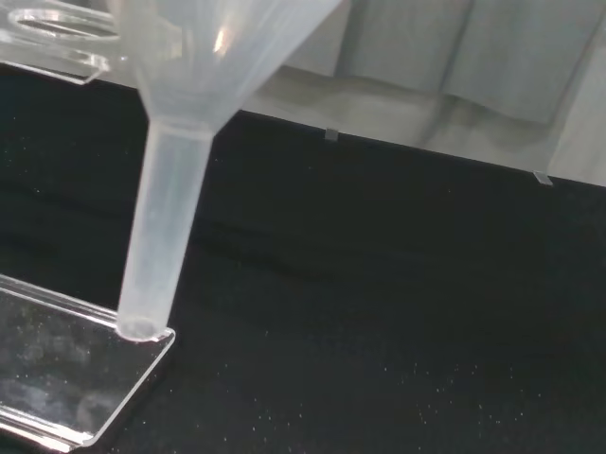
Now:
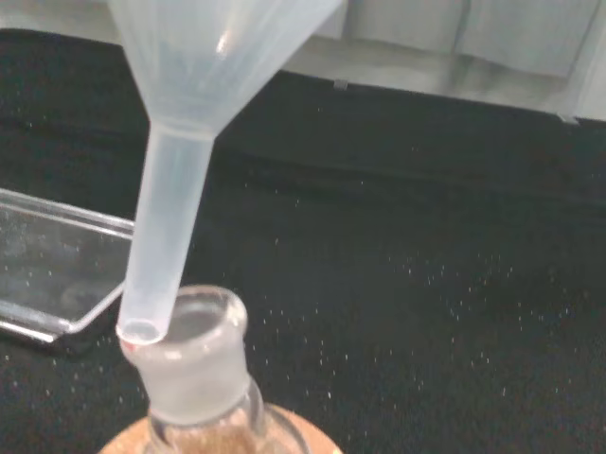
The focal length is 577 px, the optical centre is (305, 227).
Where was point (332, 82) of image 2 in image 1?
[323, 132]
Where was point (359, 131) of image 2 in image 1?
[347, 197]
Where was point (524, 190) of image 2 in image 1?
[496, 272]
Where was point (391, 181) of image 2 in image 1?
[375, 260]
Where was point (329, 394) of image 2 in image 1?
out of view
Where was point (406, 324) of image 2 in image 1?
[382, 435]
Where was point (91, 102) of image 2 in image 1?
[94, 162]
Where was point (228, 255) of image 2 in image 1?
[224, 354]
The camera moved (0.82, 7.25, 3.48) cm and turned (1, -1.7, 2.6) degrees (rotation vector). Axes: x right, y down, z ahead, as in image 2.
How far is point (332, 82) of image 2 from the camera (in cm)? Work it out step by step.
Same point in image 1: (323, 132)
Lens distortion: small
Corrected for the turn = (323, 132) rotated by (-1, 1.7, -2.6) degrees = (336, 141)
Parallax in y = 141 − 82 = 59 px
Pixels from centre = 141 − 227 = -86 px
Depth = (focal length × move down − pixels from centre × move ahead) / parallax = (577 × 7.25 − (-86) × 3.48) / 59 = (4183.25 − (-299.28)) / 59 = 4482.53 / 59 = 76.0 cm
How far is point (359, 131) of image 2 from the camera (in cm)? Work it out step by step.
Same point in image 1: (347, 197)
Lens distortion: small
Corrected for the turn = (347, 197) rotated by (-1, 1.7, -2.6) degrees = (363, 205)
Parallax in y = 205 − 131 = 74 px
Pixels from centre = 205 − 227 = -22 px
Depth = (focal length × move down − pixels from centre × move ahead) / parallax = (577 × 7.25 − (-22) × 3.48) / 74 = (4183.25 − (-76.56)) / 74 = 4259.81 / 74 = 57.6 cm
